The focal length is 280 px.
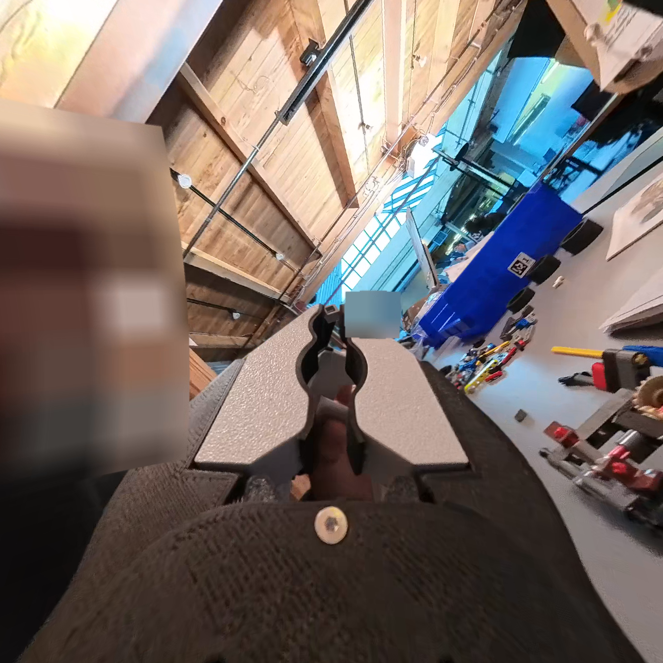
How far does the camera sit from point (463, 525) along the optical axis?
50mm

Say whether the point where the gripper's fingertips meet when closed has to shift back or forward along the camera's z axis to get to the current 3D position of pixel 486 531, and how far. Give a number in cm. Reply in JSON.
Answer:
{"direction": "back", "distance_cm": 10.4}

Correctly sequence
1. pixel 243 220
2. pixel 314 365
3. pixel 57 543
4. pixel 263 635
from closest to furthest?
pixel 263 635
pixel 314 365
pixel 57 543
pixel 243 220

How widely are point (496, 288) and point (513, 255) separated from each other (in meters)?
0.07

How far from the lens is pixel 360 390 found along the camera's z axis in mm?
83

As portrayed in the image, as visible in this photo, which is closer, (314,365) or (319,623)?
(319,623)

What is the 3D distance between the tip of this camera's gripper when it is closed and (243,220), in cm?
407.8

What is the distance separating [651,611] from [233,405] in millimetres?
142

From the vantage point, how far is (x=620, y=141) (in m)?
4.58

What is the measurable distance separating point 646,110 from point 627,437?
2678 millimetres

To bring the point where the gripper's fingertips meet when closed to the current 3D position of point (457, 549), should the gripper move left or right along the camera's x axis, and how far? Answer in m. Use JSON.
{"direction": "right", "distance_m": 0.021}

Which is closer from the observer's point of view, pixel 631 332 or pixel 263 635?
pixel 263 635

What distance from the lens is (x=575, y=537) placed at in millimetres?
121

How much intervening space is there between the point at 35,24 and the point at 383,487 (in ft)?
7.05

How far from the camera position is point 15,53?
1.19 metres

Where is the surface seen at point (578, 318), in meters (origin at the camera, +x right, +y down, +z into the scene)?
(0.226, -0.012, 0.255)

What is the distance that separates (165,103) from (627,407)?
125.20 inches

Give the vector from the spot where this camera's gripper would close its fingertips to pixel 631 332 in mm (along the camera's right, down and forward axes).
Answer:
(196, 15, 29)

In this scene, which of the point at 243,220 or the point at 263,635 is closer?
the point at 263,635

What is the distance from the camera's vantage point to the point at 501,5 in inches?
194.03

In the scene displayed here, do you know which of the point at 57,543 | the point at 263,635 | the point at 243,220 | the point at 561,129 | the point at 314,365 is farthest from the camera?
the point at 561,129

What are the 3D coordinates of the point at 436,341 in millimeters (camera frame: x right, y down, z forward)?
(347, 33, 914)

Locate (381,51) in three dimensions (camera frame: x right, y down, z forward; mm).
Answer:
(685, -3818, 3795)

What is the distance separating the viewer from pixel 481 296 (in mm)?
505

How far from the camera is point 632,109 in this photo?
1.46m

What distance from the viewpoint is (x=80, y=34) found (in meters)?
1.18

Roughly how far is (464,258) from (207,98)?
101.94 inches
